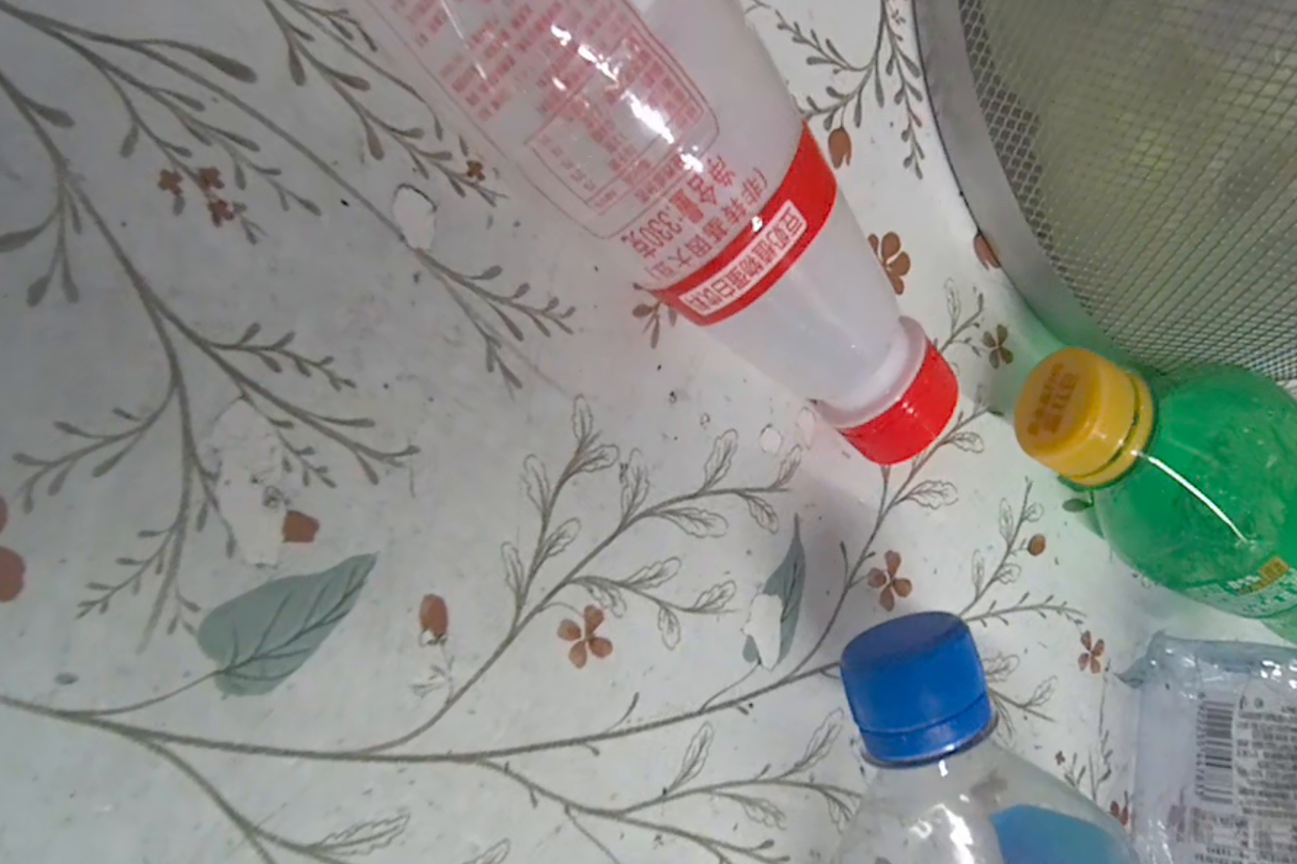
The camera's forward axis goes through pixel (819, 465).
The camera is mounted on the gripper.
Question: Hey, could you tell me where the green bottle sits relative to the gripper camera? Give me x, y, z in metres, with the axes defined as x right, y down, z forward.
Answer: (0.129, 0.010, 0.256)

